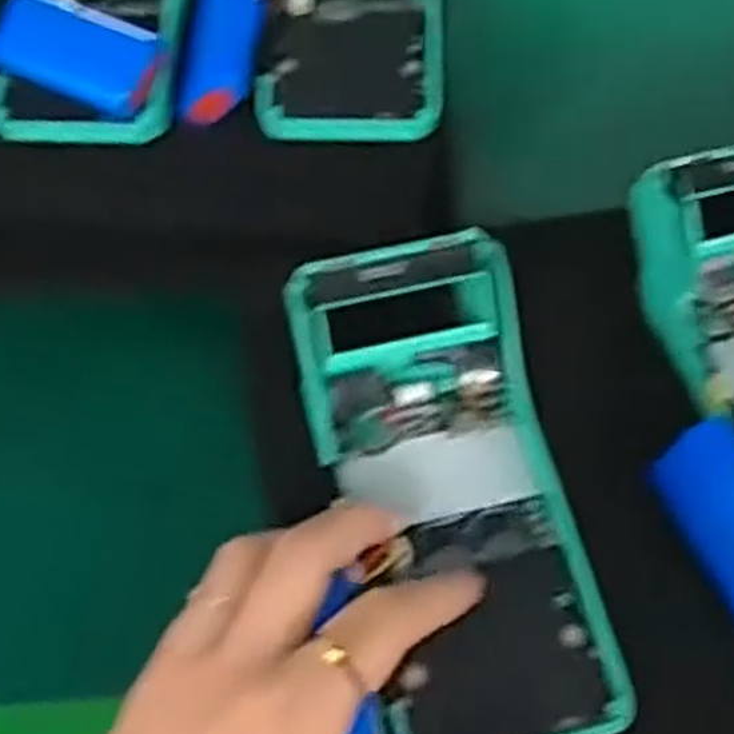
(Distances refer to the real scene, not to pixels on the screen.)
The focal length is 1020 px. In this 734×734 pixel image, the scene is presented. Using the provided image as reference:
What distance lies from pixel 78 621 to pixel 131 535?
49 mm

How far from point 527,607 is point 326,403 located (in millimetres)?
97

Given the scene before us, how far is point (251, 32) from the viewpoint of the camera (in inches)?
16.20

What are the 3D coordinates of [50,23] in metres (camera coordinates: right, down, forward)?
(-0.132, -0.143, 0.413)

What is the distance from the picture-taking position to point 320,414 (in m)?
0.370

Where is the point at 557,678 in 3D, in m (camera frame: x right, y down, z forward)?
(0.060, 0.097, 0.333)

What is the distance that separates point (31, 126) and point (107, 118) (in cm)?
3.8

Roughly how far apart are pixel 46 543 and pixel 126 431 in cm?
6.8

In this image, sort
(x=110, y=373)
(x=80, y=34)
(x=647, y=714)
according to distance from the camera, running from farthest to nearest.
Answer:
(x=110, y=373) > (x=80, y=34) > (x=647, y=714)

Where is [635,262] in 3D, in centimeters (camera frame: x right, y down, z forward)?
(10.9, -4.3, 41.4)

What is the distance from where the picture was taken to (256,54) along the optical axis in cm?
41.0

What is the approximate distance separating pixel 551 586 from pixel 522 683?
0.110ft

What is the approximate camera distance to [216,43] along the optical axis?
1.361 ft

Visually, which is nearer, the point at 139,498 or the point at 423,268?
the point at 423,268

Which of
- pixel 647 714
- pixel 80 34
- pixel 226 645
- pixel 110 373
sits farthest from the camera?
pixel 110 373

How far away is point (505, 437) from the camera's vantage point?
0.384 m

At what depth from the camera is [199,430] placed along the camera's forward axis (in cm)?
55.2

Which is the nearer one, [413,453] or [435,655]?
[435,655]

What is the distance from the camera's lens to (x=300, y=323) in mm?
362

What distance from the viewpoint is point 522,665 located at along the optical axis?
0.334m

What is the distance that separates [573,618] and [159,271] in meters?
0.294

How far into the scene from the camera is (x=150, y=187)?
51.6 cm

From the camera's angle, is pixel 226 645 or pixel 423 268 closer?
pixel 226 645
